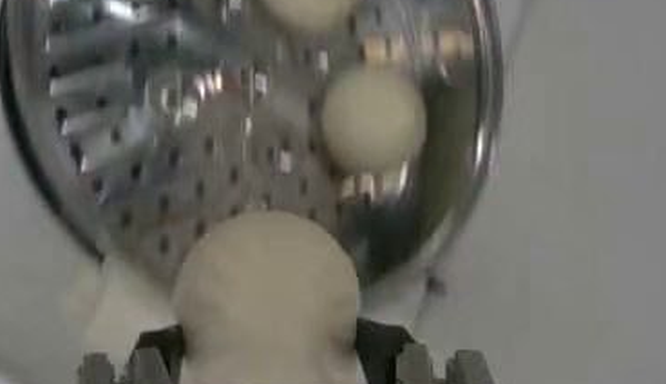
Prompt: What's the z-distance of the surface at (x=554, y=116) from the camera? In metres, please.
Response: 0.623 metres

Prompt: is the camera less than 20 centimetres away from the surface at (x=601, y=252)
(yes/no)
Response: no

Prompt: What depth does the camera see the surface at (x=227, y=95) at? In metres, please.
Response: 0.376 metres

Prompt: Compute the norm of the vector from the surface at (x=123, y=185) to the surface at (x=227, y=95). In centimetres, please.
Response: 8.9 centimetres

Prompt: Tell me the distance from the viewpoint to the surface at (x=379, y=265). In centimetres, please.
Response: 36.4 centimetres

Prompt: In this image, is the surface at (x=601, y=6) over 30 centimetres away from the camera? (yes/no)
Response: yes

